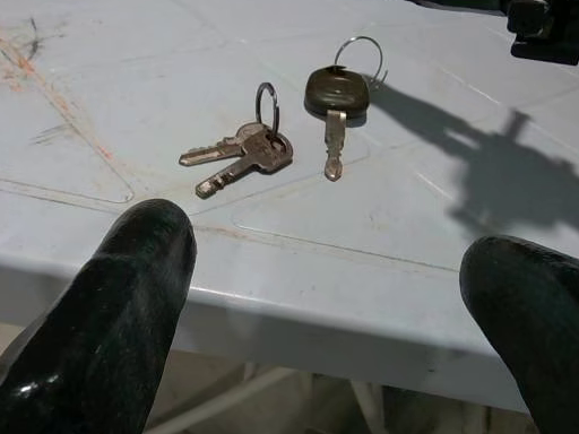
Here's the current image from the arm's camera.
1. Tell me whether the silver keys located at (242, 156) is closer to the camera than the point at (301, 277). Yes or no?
No
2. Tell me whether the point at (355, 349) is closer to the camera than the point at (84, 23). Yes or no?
Yes
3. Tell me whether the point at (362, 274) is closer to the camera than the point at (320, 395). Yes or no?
Yes
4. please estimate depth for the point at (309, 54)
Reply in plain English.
In camera coordinates, the point at (309, 54) has a depth of 27.3 centimeters.
